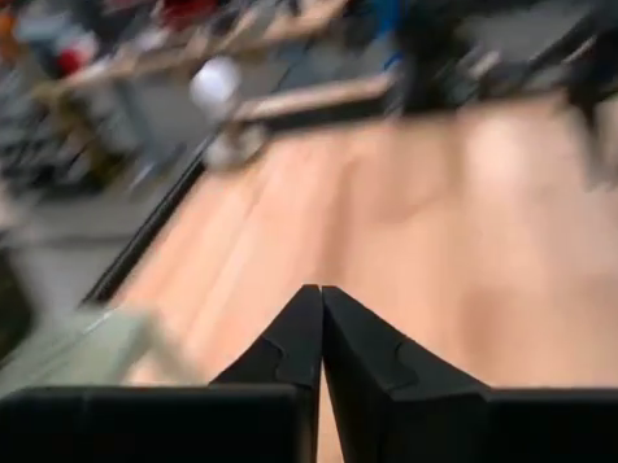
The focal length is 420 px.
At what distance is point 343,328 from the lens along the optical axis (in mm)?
80

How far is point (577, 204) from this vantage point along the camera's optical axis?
1.375ft

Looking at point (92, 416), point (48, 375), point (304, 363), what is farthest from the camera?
point (48, 375)

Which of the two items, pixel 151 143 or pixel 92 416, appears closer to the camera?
pixel 92 416

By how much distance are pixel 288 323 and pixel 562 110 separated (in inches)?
23.96

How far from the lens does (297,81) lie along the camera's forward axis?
241.7 centimetres

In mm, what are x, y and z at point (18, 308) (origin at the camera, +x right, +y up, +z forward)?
(-154, -41, 212)

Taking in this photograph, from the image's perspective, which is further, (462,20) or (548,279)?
(462,20)

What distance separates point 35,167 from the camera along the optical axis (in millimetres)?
2867

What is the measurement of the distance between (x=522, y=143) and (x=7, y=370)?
1.819ft

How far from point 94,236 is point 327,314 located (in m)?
2.68

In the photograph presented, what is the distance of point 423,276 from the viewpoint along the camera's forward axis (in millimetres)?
394

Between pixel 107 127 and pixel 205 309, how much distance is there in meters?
3.21

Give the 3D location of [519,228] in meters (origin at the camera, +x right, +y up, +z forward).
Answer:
(0.200, 0.002, 0.412)

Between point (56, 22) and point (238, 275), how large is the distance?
268.5cm

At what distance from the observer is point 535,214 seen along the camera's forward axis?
16.62 inches

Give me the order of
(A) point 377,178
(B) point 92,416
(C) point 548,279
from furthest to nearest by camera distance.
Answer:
1. (A) point 377,178
2. (C) point 548,279
3. (B) point 92,416

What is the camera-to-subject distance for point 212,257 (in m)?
0.50

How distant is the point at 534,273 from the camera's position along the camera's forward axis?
14.44 inches

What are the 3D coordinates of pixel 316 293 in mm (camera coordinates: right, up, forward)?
(1, -15, 99)

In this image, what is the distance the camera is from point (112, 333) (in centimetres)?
20.8

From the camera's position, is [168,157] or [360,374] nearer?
[360,374]

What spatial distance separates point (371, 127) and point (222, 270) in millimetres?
345
